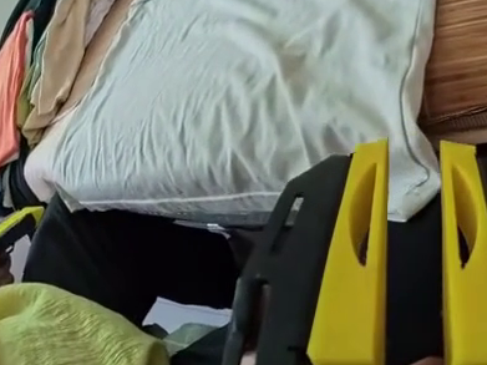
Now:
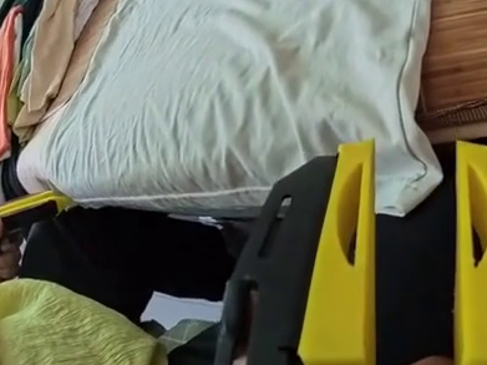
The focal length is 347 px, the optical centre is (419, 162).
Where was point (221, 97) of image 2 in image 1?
[227, 103]
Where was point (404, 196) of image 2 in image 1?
[406, 201]
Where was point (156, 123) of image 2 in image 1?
[163, 128]
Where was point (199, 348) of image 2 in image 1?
[200, 352]
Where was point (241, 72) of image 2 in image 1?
[247, 79]
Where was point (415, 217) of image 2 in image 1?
[417, 222]
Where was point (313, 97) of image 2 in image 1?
[317, 103]
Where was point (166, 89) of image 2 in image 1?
[174, 94]
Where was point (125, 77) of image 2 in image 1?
[134, 83]
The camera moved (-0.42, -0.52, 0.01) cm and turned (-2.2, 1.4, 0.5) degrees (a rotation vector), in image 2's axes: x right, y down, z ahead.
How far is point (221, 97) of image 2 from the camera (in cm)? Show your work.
Match in image 1: (227, 103)
Lens distortion: too large to triangulate
Estimated depth ≈ 27.8 cm
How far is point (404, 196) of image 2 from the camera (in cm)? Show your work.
Match in image 1: (406, 201)
Lens distortion: small
Without the rotation = (406, 201) rotated by (2.2, -1.4, -0.5) degrees = (398, 188)
Parallax in y = 188 − 196 = -8 px, too small to triangulate
Estimated depth ≈ 21.3 cm
